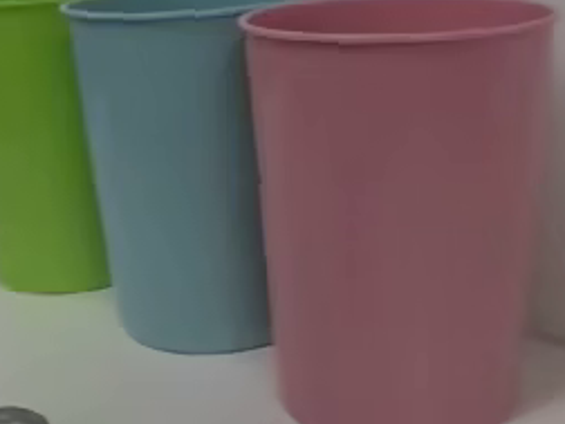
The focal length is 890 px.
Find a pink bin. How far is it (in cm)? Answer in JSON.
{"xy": [402, 180], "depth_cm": 42.1}
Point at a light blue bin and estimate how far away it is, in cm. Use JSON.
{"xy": [167, 106], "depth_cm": 52.1}
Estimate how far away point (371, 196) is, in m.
0.427
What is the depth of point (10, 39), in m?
0.606
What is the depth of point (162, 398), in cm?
55.1
